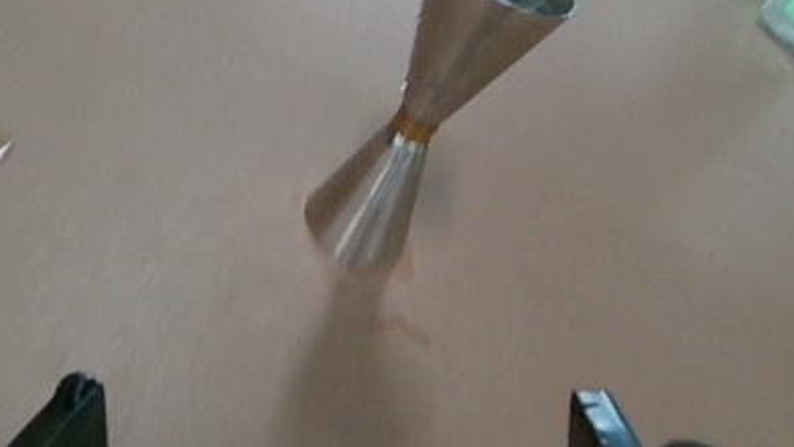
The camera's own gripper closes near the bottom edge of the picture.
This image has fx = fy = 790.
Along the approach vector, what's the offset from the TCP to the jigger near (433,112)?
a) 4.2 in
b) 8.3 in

a

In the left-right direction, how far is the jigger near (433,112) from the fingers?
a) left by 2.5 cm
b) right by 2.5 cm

b

